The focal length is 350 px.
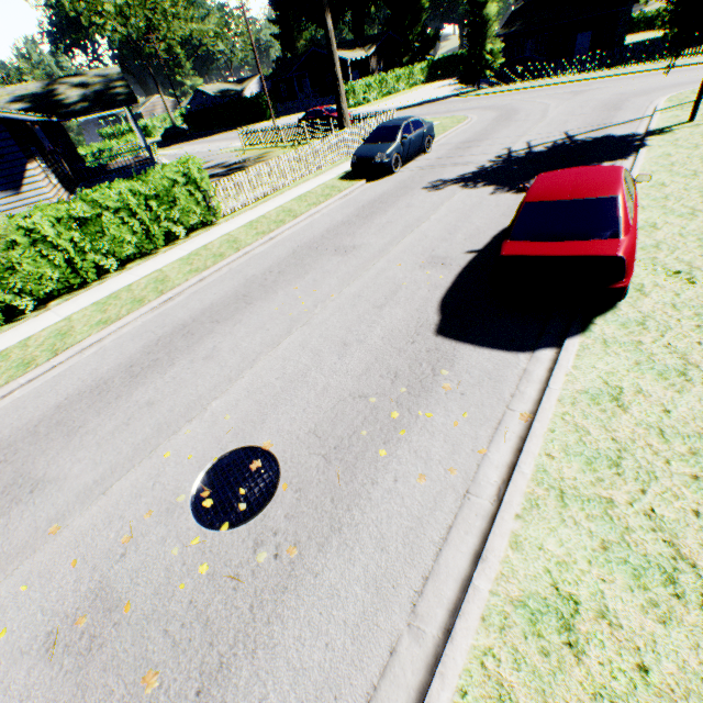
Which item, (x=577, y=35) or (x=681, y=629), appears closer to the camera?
(x=681, y=629)

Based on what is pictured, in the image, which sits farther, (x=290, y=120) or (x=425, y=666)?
(x=290, y=120)

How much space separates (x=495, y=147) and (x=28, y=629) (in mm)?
18858

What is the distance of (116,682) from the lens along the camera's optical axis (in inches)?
122

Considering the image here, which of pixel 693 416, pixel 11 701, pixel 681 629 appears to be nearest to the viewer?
pixel 681 629

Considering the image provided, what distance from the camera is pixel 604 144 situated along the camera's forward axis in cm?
1268

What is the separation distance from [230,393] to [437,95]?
41.4m

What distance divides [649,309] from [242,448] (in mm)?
6435

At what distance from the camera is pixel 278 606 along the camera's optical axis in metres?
3.32

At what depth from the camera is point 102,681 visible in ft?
10.2

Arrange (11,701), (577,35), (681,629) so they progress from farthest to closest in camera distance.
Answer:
(577,35) → (11,701) → (681,629)

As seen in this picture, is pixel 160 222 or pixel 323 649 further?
pixel 160 222

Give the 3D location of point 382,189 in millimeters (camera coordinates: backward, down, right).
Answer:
(-13344, -6151, 1188)

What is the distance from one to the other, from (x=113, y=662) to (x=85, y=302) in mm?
9335

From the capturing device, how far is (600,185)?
215 inches

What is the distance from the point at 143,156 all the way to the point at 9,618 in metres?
36.8

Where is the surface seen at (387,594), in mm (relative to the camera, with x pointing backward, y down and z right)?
(-3244, 2246, 329)

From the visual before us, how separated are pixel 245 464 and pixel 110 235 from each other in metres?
10.1

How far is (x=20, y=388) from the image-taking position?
23.4ft

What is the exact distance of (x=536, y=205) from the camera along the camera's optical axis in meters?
5.69

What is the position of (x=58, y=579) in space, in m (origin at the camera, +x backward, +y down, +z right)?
(-3.90, 2.53, -3.25)

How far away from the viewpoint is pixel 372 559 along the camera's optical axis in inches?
138

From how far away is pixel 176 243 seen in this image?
12781 mm
